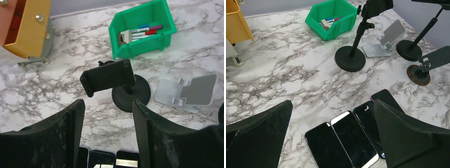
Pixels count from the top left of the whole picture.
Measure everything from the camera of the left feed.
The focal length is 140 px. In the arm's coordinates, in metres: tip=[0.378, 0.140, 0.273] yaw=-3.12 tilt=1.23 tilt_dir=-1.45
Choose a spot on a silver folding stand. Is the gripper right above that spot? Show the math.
Silver folding stand: pixel (190, 91)
Where the gripper would land: (138, 121)
Gap right in the image ≈ 0.127 m
Gap up in the image ≈ 0.050 m
Image right, in the arm's axes = (cos(yaw), sin(yaw)) = (cos(-3.12), sin(-3.12)) = (-1.000, -0.022)
Image up, in the arm's axes = (-sin(yaw), cos(yaw)) = (0.022, -1.000)
Move = gap right · image right + gap up · image up = 0.127 · (-1.000, -0.022) + 0.050 · (0.022, -1.000) = (-0.126, -0.053) m
Goal = tip + move = (0.378, 0.140) + (-0.126, -0.053) = (0.252, 0.087) m
Length of the move = √((-0.126)² + (-0.053)²) = 0.137 m
Lined up (within 0.02 m)? 0.137 ≥ 0.02, so no
